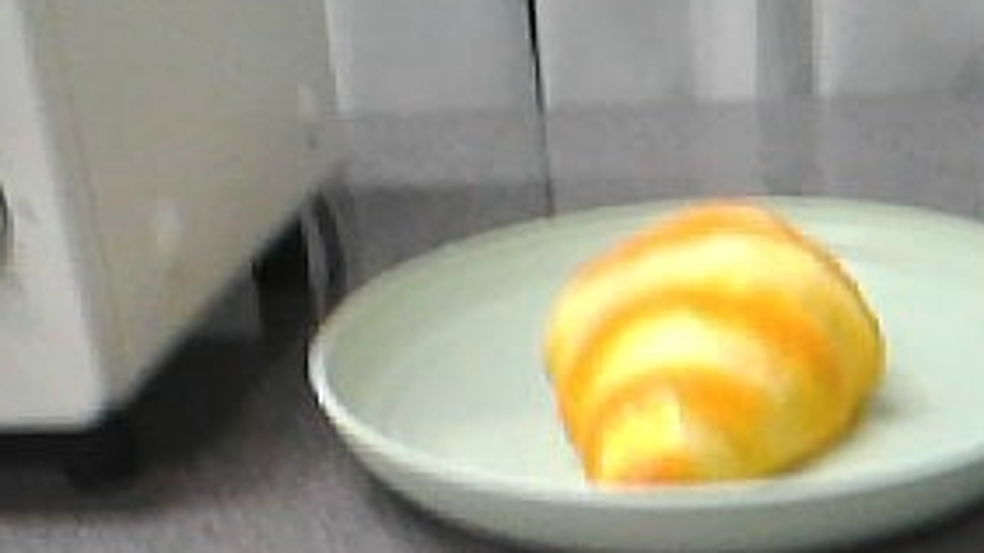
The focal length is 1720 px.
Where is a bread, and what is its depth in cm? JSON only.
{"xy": [716, 344], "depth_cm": 38.5}
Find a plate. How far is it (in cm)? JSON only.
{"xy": [428, 379], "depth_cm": 45.5}
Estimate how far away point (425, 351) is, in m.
0.465
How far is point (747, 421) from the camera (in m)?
0.380
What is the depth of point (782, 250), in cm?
40.7
